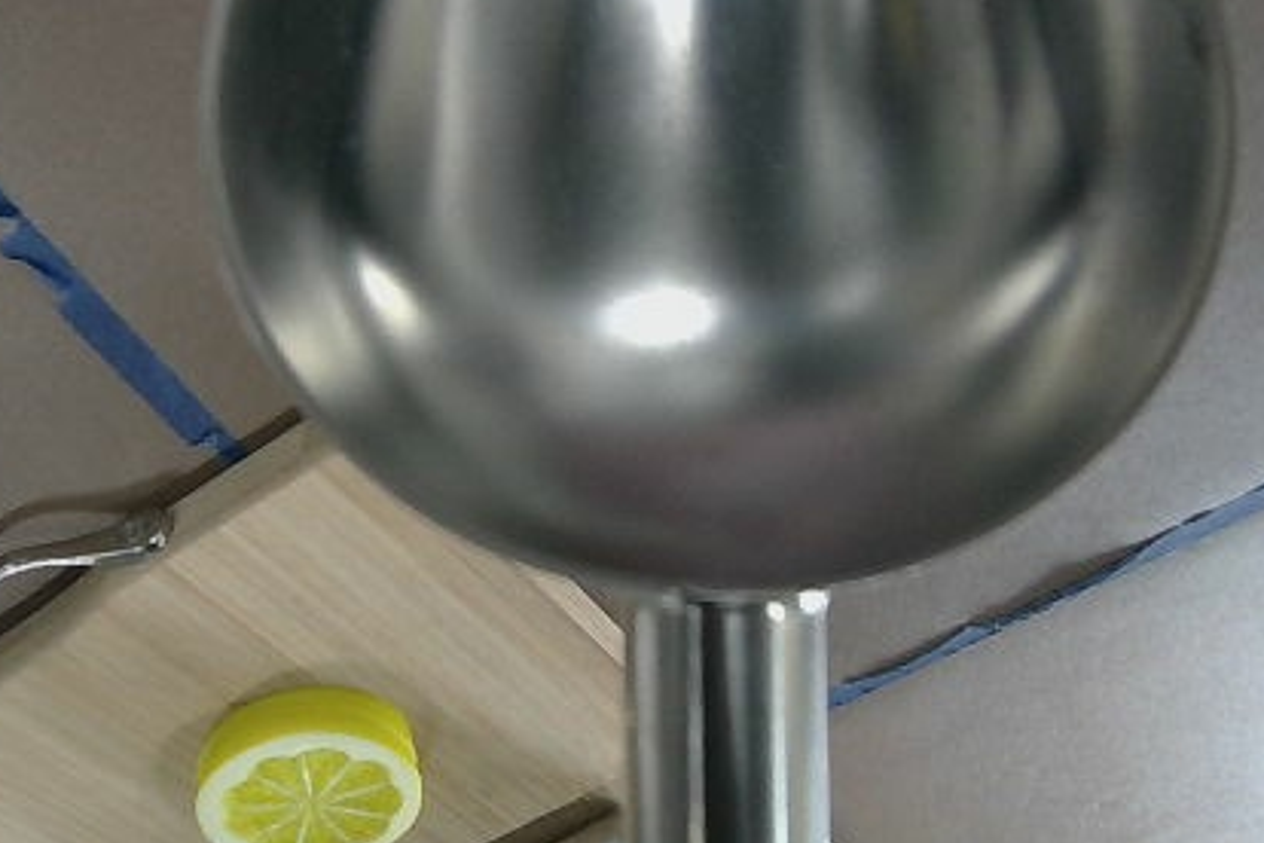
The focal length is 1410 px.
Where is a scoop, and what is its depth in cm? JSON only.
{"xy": [722, 65], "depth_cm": 10.5}
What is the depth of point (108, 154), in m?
0.295
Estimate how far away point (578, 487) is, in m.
0.113
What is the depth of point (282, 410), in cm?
34.2
